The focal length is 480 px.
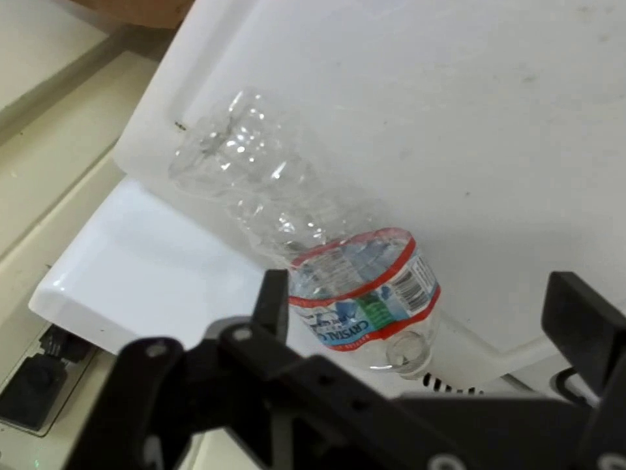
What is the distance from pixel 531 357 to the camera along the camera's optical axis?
0.308 m

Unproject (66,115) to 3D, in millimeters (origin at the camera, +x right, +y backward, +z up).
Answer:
(-209, -411, 101)

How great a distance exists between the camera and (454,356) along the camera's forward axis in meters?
0.325

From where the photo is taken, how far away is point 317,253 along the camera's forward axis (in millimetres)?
236

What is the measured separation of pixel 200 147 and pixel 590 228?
7.48 inches

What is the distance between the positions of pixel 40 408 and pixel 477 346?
0.848 feet

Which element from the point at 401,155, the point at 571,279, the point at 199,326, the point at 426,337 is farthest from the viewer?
the point at 199,326

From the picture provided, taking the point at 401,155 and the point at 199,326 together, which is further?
the point at 199,326

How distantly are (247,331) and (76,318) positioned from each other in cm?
19.1

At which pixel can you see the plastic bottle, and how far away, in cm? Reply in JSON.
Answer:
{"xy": [302, 225], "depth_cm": 22.2}

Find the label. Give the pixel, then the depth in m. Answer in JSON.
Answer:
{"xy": [353, 317], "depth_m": 0.239}

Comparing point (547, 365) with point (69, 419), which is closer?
point (69, 419)

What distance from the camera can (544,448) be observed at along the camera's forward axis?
0.082 meters

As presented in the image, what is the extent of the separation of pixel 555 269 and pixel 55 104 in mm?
403

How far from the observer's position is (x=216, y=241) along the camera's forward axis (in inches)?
11.85

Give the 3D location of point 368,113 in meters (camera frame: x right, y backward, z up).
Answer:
(0.025, -0.219, 0.055)

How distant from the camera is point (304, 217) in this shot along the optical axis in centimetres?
21.9

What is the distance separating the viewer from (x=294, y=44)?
206 mm

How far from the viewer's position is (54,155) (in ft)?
1.252
